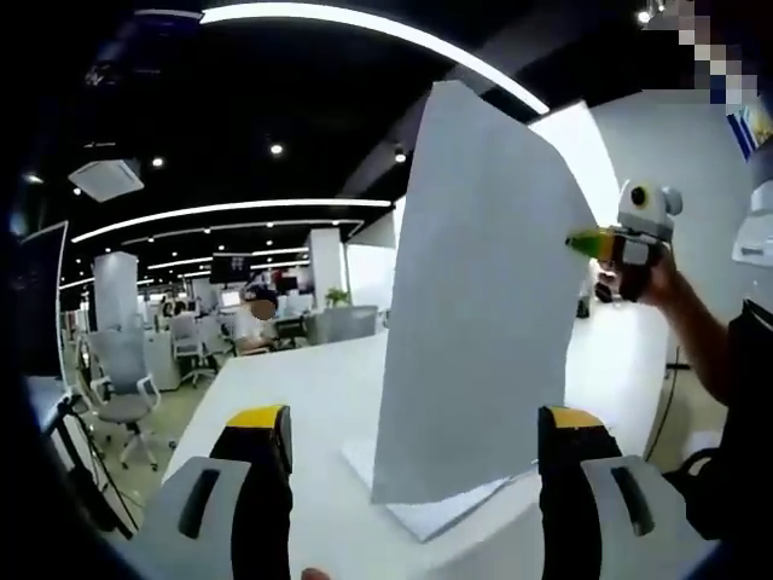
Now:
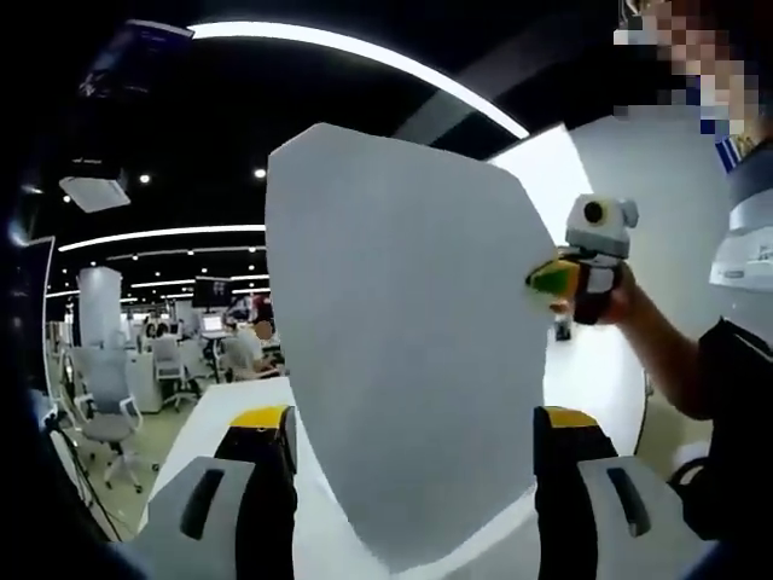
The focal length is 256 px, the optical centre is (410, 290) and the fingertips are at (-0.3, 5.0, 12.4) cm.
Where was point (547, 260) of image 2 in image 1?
[587, 228]
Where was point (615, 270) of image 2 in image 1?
[652, 247]
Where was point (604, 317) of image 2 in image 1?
[645, 295]
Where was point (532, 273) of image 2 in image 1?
[570, 236]
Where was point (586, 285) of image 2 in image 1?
[621, 255]
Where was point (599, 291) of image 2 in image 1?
[634, 263]
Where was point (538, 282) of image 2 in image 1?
[576, 243]
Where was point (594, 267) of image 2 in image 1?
[629, 240]
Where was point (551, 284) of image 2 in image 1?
[586, 246]
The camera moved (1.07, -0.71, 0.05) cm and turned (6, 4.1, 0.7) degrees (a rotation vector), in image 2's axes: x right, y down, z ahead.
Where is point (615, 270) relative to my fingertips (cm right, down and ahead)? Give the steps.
Match in image 1: (652, 247)
Lens distortion: too large to triangulate
Estimated depth ~ 20.6 cm
Right of the camera ~ 21.8 cm
Down from the camera ~ -2.2 cm
Offset = (right, down, depth) - fingertips = (21.8, -2.2, 20.6) - (-0.3, 5.0, 12.4) = (22.1, -7.2, 8.2) cm
Between the fingers? no
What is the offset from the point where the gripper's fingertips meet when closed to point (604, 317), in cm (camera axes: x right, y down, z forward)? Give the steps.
Match in image 1: (645, 295)
Lens distortion: noticeable, but triangulation still works here
With the camera's turn undone = (645, 295) rotated by (-6, -4.1, -0.7) degrees = (615, 318)
Shift in x = 615 - 604 = 11 px
Pixels from centre = 615 - 410 = 205 px
Depth = (focal length * move right - pixels from centre * move ahead) / shift = (256 * 1.07 - 205 * 0.05) / 11 = (273.92 - 10.25) / 11 = 263.67 / 11 = 24.0 cm
Right of the camera ~ 23.2 cm
Down from the camera ~ 3.1 cm
Offset = (right, down, depth) - fingertips = (23.2, 3.1, 24.0) - (-0.3, 5.0, 12.4) = (23.5, -1.9, 11.6) cm
Between the fingers? no
